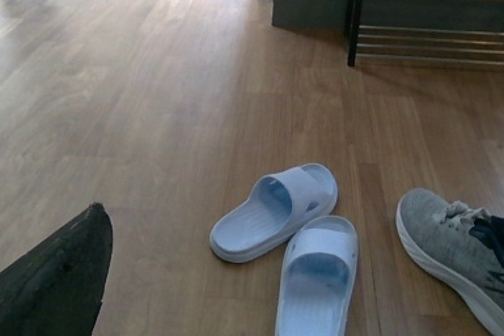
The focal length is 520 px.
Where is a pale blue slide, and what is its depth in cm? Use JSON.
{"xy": [320, 259], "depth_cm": 69.7}
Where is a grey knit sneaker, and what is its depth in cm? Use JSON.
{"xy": [474, 250], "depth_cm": 67.4}
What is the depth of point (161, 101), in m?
1.091
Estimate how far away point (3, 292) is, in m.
0.073
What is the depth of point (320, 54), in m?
1.284
